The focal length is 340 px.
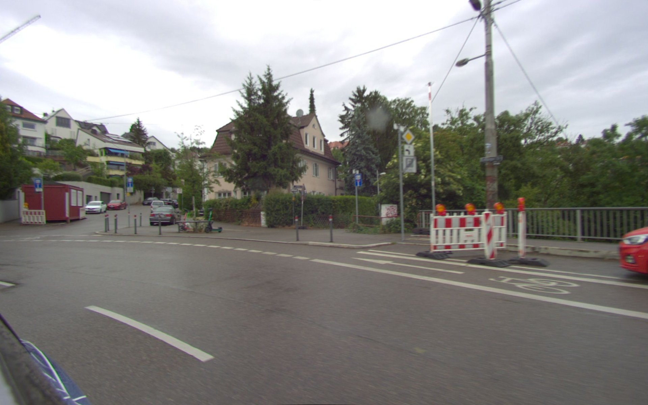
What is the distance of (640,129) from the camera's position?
24.5 metres

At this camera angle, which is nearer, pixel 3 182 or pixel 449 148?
pixel 449 148

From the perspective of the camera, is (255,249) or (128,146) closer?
(255,249)

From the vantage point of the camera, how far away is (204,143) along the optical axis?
18.1 meters

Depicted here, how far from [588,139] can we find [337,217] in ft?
68.9

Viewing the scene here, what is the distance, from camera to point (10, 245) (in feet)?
43.1

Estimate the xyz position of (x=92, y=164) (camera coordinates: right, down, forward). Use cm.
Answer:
(-4359, -700, 6498)

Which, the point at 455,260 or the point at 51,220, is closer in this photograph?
the point at 455,260

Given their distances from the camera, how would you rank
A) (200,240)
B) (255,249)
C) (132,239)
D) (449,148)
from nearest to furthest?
(255,249) → (200,240) → (132,239) → (449,148)

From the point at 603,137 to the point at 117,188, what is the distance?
220 ft

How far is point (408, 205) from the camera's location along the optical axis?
16.7 meters

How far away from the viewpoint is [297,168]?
29356mm

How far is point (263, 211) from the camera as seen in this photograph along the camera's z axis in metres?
23.8

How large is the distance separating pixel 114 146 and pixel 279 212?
64.5 meters

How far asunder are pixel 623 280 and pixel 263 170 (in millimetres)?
23255

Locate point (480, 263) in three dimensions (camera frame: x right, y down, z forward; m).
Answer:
(3.68, 1.37, 7.69)

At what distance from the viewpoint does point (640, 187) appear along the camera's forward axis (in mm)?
23858

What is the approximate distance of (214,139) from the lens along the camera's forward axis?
3629cm

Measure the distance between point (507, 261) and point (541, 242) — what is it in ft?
12.1

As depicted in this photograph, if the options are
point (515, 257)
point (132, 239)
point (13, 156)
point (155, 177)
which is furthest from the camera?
point (155, 177)

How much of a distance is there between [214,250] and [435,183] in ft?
35.1

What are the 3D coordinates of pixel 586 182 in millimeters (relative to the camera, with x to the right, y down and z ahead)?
(21561, -1493, 27135)

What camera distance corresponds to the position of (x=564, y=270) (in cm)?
655
